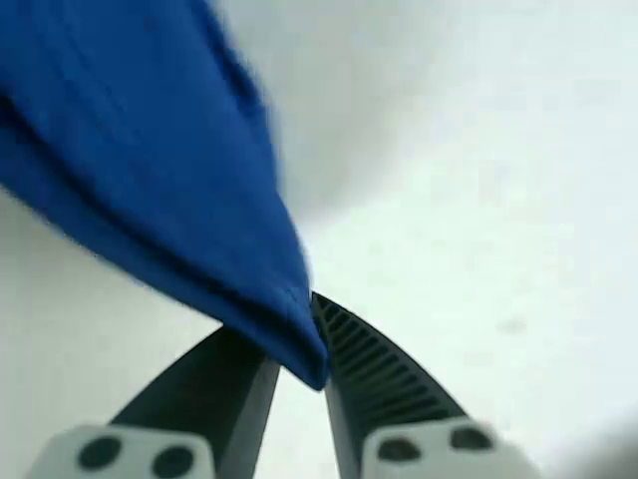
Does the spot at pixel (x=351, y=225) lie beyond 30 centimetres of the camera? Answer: No
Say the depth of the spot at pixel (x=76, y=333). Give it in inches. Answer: Approximately 6.2 inches
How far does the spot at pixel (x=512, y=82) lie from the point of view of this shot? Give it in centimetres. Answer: Approximately 13.7 centimetres
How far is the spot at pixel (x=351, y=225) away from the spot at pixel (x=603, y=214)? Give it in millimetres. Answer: Approximately 87 millimetres
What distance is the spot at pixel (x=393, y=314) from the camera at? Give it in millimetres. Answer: Approximately 164 millimetres
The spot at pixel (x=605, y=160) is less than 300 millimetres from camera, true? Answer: Yes
